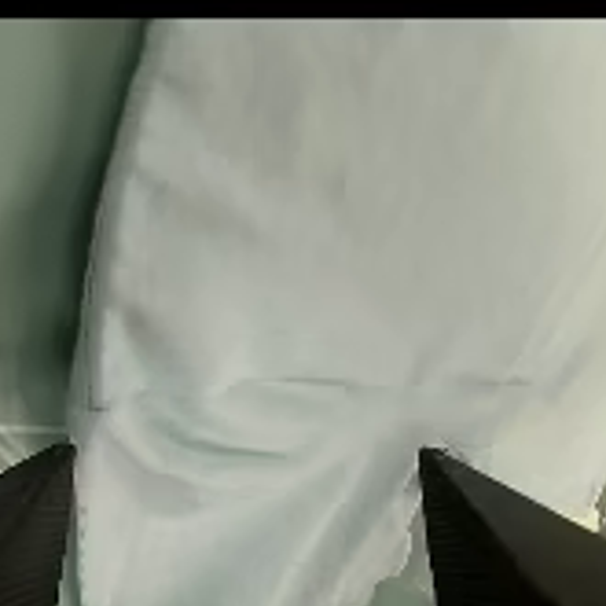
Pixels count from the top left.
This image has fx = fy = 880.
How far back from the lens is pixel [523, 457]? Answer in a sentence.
Pixel [523, 457] sits 20.1 inches from the camera.
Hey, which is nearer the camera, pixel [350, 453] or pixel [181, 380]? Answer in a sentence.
When pixel [350, 453] and pixel [181, 380] are compared by distance to the camera, the closer is pixel [181, 380].
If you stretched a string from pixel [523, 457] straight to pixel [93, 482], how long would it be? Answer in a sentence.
The straight-line distance between pixel [523, 457] and pixel [93, 482] is 13.8 inches.
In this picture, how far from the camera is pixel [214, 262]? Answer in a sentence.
Looking through the camera, pixel [214, 262] is about 8.4 inches away.
